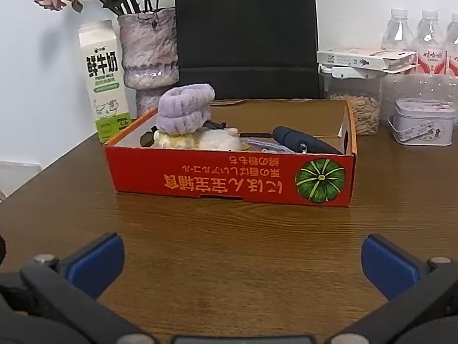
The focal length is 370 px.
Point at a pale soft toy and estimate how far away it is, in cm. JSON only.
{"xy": [184, 107], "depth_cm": 47.8}
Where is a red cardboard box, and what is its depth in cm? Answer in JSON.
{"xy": [252, 176], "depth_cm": 43.2}
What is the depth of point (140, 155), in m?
0.457
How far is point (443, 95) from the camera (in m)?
0.610
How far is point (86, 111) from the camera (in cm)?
87.2
